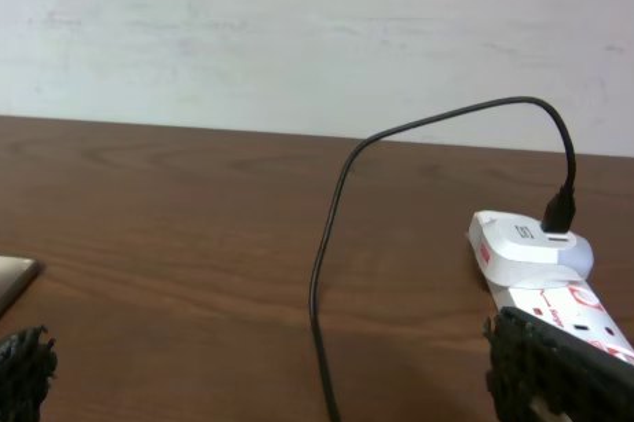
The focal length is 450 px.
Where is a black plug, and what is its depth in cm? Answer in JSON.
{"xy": [561, 205], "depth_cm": 30.9}
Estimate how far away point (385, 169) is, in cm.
53.2
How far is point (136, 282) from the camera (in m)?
0.364
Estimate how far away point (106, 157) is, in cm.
56.2
